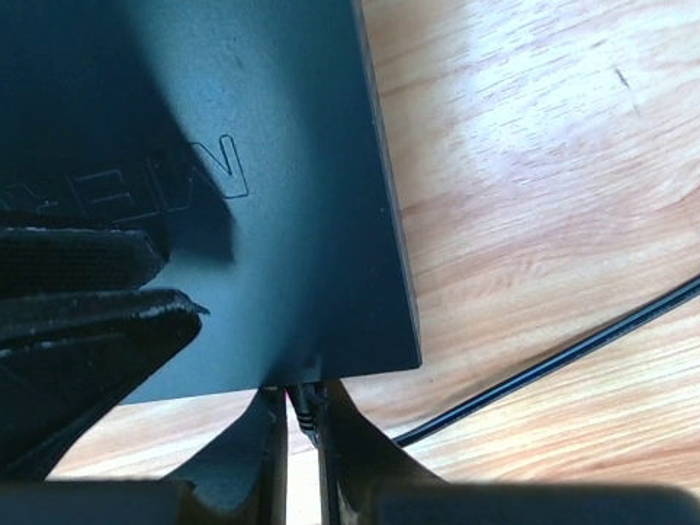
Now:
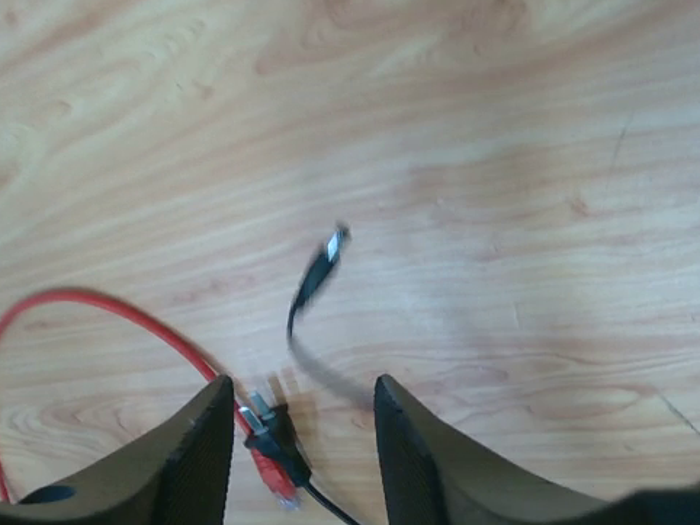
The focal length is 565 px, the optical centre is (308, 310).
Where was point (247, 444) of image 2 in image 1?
out of view
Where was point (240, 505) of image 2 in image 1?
out of view
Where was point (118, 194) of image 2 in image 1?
out of view
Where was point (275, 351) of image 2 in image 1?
out of view
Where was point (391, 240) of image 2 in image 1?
out of view
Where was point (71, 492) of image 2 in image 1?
on the gripper
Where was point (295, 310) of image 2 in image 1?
out of view
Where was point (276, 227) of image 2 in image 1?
out of view
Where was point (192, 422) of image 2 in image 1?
on the gripper
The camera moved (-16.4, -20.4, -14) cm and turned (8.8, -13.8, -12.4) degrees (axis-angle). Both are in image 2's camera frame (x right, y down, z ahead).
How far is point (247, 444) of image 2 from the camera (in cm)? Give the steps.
Same point in image 1: out of view, so can't triangulate
Depth by eye ≈ 32.0 cm
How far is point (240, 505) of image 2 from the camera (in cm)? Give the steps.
Same point in image 1: out of view, so can't triangulate
Depth by eye ≈ 35.0 cm
